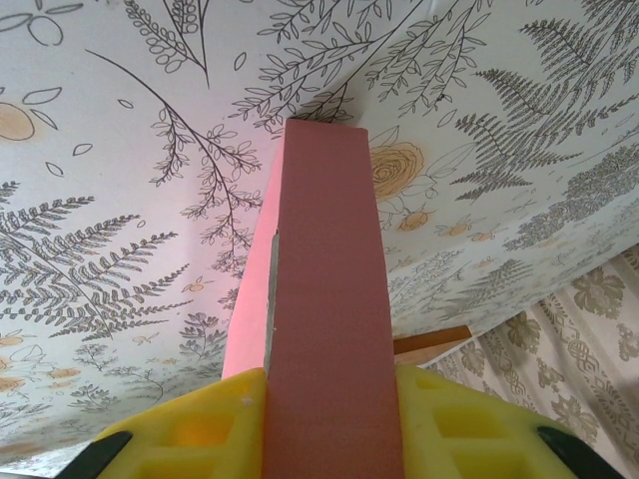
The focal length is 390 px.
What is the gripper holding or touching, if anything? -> A long pink box-like object
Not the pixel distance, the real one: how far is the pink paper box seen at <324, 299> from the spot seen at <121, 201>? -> approximately 9.3cm
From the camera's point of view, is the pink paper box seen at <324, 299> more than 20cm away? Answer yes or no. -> no
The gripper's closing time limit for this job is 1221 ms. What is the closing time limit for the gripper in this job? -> The gripper's closing time limit is 1221 ms.
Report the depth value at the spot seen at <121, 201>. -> approximately 13.9cm
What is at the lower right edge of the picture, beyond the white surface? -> Beige patterned fabric or wallpaper
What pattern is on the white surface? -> It has dark line drawings of ferns and leafy sprigs, with some orange-tan flowers.
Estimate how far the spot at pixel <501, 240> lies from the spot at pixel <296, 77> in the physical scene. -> approximately 22.9cm
